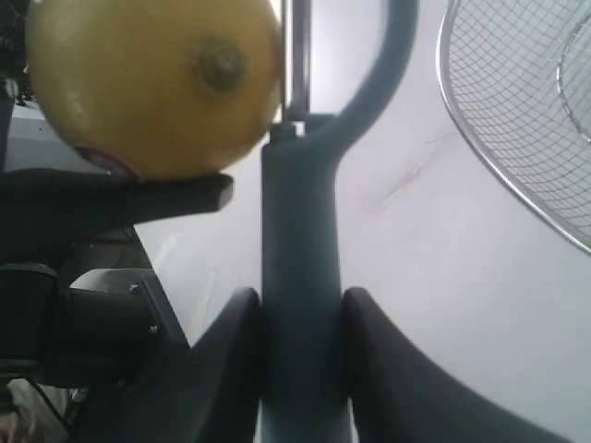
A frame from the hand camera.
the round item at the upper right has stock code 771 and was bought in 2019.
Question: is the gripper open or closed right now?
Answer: looks closed around something

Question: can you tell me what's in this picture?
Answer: a dark gripper is over a white surface with a grey-green handled tool between its fingers, a yellow lemon-like fruit at the upper left and a round mesh basket at the upper right.

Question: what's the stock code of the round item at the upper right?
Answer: its stock code is 771.

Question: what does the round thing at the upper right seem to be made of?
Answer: metal wire mesh

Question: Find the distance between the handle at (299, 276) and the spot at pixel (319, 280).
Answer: Looks like 0.5 centimetres.

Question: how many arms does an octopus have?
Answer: eight

